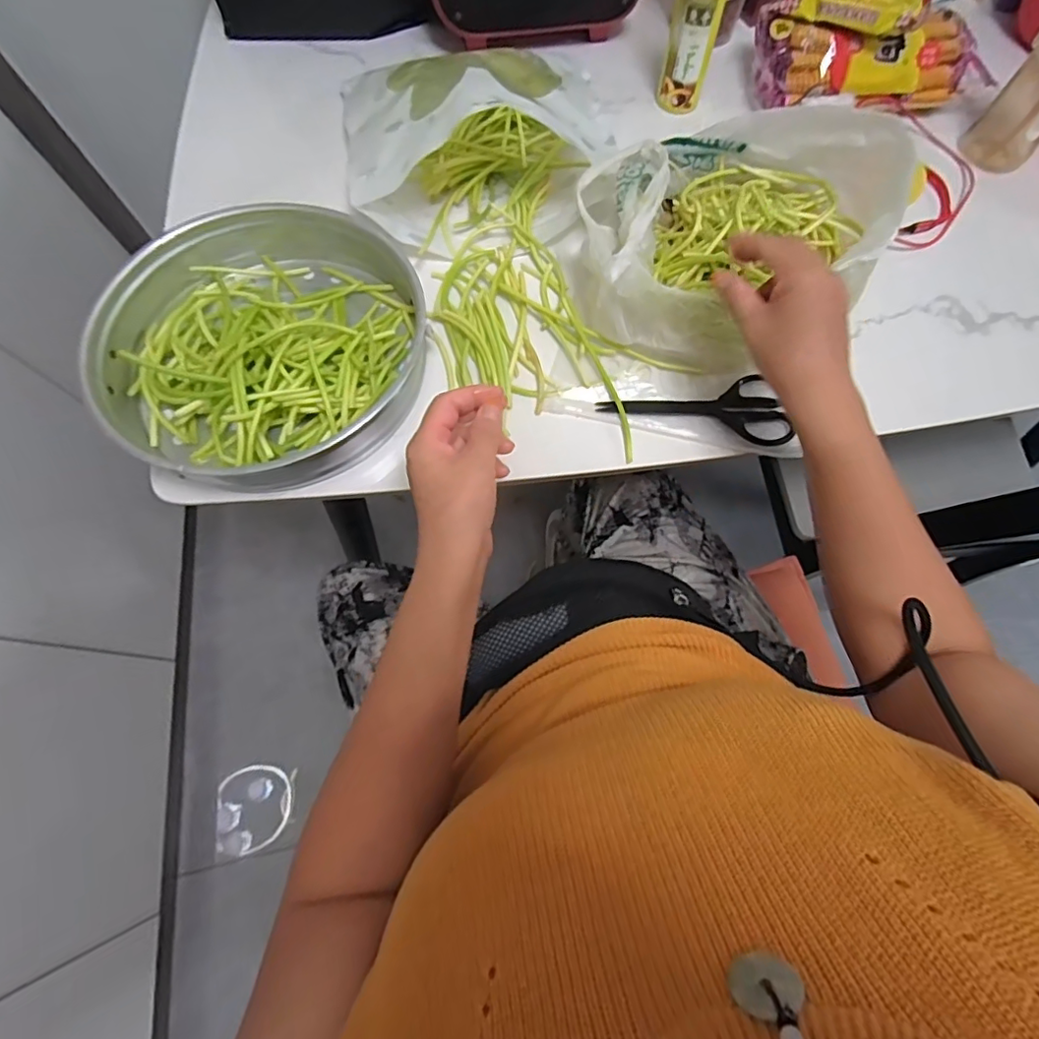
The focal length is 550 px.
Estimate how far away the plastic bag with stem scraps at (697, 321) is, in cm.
49.8
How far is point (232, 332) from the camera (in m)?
0.436
